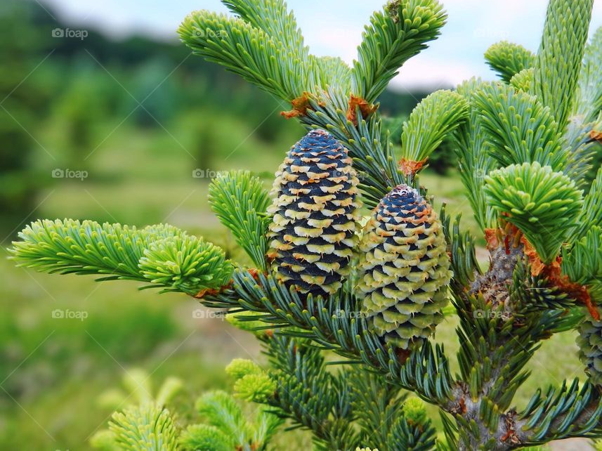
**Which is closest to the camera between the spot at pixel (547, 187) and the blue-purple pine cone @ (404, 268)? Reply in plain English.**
Of the two, the spot at pixel (547, 187) and the blue-purple pine cone @ (404, 268), the one nearest the camera is the spot at pixel (547, 187).

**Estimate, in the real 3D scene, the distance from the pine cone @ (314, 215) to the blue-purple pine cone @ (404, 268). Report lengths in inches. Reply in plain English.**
The Euclidean distance from the pine cone @ (314, 215) to the blue-purple pine cone @ (404, 268) measures 1.5 in.

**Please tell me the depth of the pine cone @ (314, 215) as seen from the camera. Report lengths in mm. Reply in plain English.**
The z-distance from the camera to the pine cone @ (314, 215) is 237 mm.

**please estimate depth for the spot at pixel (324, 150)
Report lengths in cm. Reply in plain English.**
The spot at pixel (324, 150) lies at roughly 23.9 cm from the camera.

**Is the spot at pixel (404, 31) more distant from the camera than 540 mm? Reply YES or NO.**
NO

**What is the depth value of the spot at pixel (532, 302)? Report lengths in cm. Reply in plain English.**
The camera sees the spot at pixel (532, 302) at a depth of 22.3 cm.

